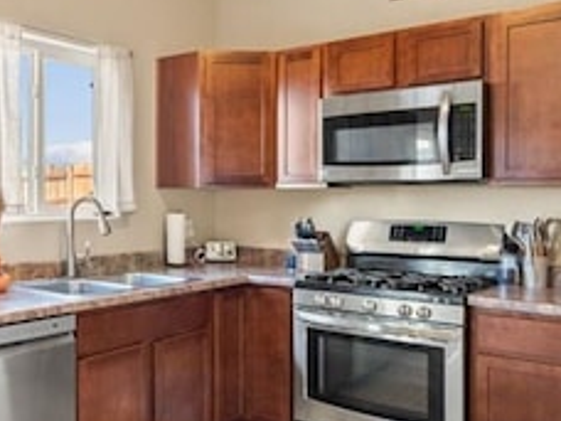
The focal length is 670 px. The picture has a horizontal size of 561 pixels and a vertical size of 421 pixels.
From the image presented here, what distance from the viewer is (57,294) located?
112 inches

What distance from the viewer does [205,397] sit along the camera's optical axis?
344 cm

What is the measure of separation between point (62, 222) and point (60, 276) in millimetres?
288

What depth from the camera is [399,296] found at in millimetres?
3219

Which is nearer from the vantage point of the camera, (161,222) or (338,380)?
(338,380)

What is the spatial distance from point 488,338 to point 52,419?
6.07ft

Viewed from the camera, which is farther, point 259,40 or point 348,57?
point 259,40

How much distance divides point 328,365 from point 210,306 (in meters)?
0.65

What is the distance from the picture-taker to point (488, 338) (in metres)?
3.10

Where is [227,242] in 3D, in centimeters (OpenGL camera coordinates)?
(-38, -21, -444)

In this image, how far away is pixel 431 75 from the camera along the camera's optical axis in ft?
11.6

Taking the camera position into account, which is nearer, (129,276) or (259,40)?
(129,276)

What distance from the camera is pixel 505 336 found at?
3.07 m

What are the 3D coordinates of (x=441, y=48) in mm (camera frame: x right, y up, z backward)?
(741, 794, -3526)

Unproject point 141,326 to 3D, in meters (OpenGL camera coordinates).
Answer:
(-0.64, -0.52, -2.97)

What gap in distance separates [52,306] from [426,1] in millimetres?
2696

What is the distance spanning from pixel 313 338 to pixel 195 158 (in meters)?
1.26

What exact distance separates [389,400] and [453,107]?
1.41 m

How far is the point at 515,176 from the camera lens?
11.0 feet

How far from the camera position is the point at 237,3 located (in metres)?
4.61

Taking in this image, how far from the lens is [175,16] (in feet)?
14.1
